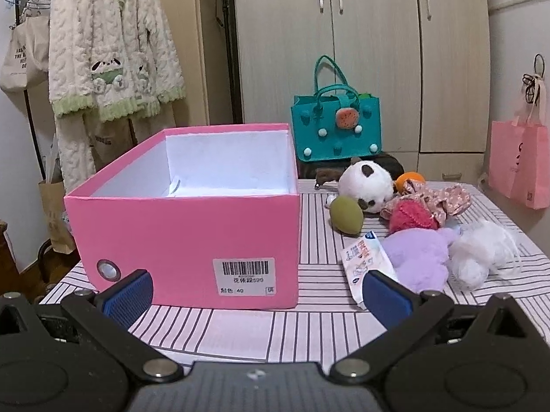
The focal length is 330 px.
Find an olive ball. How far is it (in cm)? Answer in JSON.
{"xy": [346, 214], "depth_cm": 38.6}
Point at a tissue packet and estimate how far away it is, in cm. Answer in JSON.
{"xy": [365, 261], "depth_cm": 28.8}
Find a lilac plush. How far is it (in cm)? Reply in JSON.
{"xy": [420, 252], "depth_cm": 28.3}
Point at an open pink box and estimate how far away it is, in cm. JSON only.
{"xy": [189, 232], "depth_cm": 24.9}
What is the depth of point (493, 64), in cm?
102.4
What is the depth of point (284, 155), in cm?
50.5
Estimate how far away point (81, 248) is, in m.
0.271
